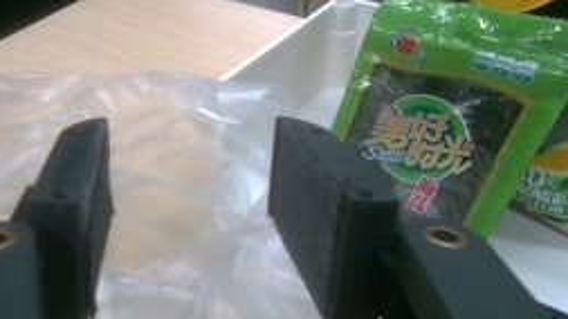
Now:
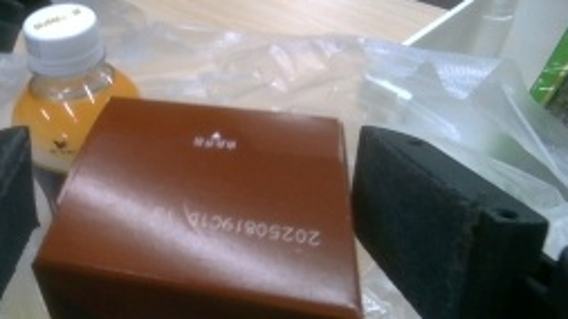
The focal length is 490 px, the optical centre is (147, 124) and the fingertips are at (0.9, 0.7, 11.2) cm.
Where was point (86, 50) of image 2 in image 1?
out of view
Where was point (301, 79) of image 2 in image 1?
[126, 115]
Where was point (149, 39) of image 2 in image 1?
out of view
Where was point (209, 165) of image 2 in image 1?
out of view
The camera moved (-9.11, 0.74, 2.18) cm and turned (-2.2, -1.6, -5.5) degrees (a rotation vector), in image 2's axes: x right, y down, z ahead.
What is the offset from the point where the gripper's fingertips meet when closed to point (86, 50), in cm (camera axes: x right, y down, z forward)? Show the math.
Match in image 1: out of view, so can't triangulate
Depth by eye ≈ 19.1 cm
Right of the camera = (x − centre x) × depth / focal length = (86 − 147) × 19.1 / 490 = -2.4 cm
Down from the camera = (y − centre y) × depth / focal length = (50 − 124) × 19.1 / 490 = -2.9 cm
Offset = (right, down, depth) − fingertips = (-2.4, -2.9, 19.1) − (0.9, 0.7, 11.2) = (-3.3, -3.6, 7.9) cm
Would closing now pinch that exact spot? no
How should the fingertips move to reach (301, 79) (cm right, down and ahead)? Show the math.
Match in image 1: (126, 115)
Lens distortion: small
With the camera's turn undone = (126, 115) rotated by (2.2, 1.6, 5.5) degrees = (142, 95)
Shift in x = 142 − 301 = -159 px
Pixels from centre = 142 − 147 = -5 px
Depth = (focal length × move right − pixels from centre × move ahead) / shift = (490 × (-9.11) − (-5) × 2.18) / (-159) = (-4463.9 − (-10.9)) / (-159) = -4453 / (-159) = 28.0 cm
Right of the camera = (x − centre x) × depth / focal length = (301 − 147) × 28.0 / 490 = 8.8 cm
Down from the camera = (y − centre y) × depth / focal length = (79 − 124) × 28.0 / 490 = -2.6 cm
Offset = (right, down, depth) − fingertips = (8.8, -2.6, 28.0) − (0.9, 0.7, 11.2) = (7.9, -3.3, 16.8) cm
Would closing now pinch that exact spot? no
